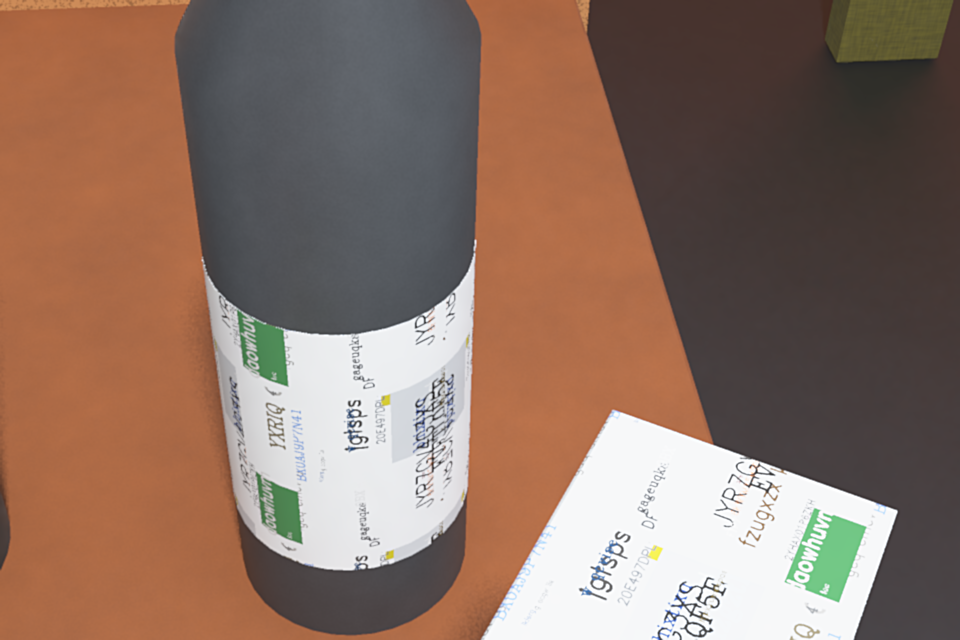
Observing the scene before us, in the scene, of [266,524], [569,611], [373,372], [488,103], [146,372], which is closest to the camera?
[569,611]

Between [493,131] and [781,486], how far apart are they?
0.495m

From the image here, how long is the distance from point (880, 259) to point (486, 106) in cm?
99.7

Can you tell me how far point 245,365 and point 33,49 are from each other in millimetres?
441

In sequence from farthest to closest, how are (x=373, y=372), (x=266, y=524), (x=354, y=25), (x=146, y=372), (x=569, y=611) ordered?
(x=146, y=372), (x=266, y=524), (x=373, y=372), (x=354, y=25), (x=569, y=611)

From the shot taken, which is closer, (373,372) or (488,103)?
(373,372)

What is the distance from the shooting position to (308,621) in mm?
546

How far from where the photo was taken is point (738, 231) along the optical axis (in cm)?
171.7

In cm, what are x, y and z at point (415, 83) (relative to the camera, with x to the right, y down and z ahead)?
(-1.7, -6.4, 39.5)

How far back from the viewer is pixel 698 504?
0.309 metres

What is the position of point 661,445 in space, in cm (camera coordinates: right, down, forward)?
(4.0, 2.8, 32.1)

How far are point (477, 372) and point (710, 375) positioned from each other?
36.33 inches

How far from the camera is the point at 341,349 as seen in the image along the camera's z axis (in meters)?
0.446

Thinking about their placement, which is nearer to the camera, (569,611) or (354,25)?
(569,611)

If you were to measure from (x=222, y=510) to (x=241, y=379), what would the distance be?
0.438ft

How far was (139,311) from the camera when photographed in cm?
67.5

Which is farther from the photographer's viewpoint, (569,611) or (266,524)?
(266,524)

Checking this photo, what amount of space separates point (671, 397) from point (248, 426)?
0.224 metres

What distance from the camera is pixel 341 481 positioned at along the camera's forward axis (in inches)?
19.20

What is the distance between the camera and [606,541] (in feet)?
0.987

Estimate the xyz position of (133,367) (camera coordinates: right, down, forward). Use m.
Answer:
(-0.153, 0.021, 0.648)

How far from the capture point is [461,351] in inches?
19.03

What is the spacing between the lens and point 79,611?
55.2cm
